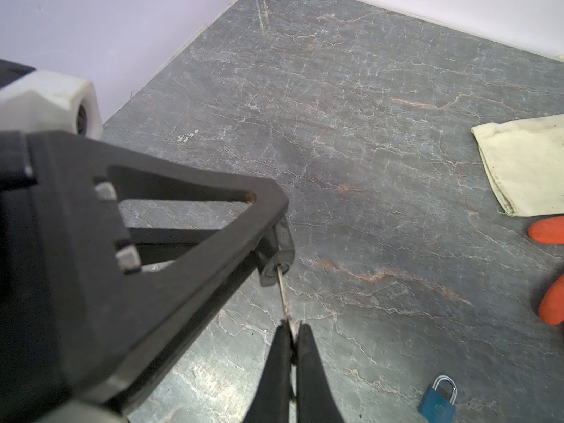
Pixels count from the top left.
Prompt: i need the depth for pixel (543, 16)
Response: 34.9 centimeters

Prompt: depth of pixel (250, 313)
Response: 28.3 centimeters

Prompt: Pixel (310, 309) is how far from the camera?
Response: 27.6 centimeters

